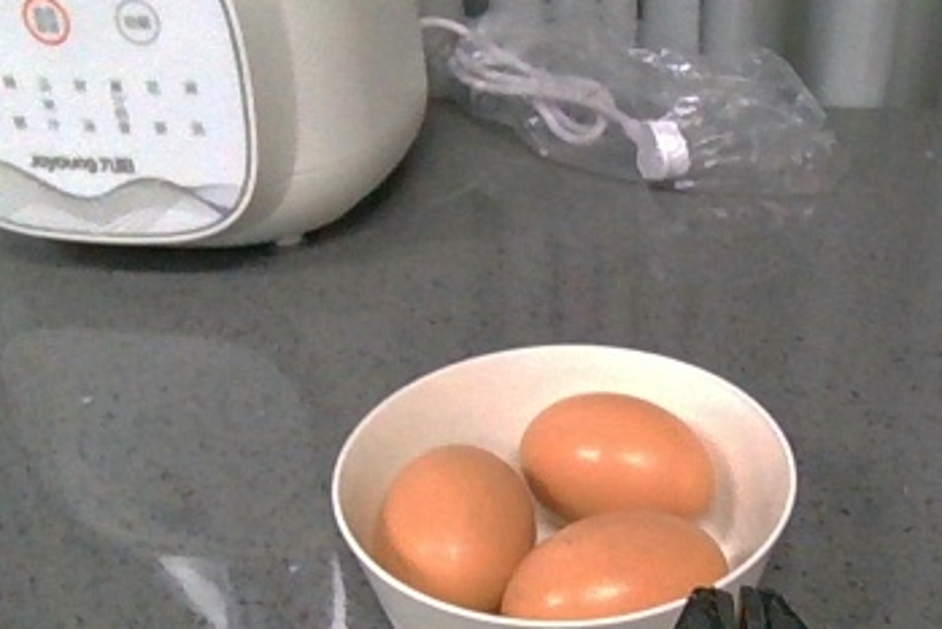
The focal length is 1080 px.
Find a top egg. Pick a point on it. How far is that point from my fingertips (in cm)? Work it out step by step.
Where the fingertips would meet: pixel (705, 619), depth ≈ 10.0 cm
Top egg: pixel (603, 452), depth ≈ 29.9 cm
Ahead = object depth − fingertip depth = 29.9 − 10.0 = 19.9 cm
Right of the fingertips ≈ -1.3 cm
Down from the fingertips ≈ -0.2 cm
Straight-line distance = √(ahead² + right² + down²) = √(19.9² + (-1.3)² + (-0.2)²) = 19.9 cm
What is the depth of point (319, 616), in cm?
29.7
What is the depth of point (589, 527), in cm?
26.3
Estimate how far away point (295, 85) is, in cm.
44.3
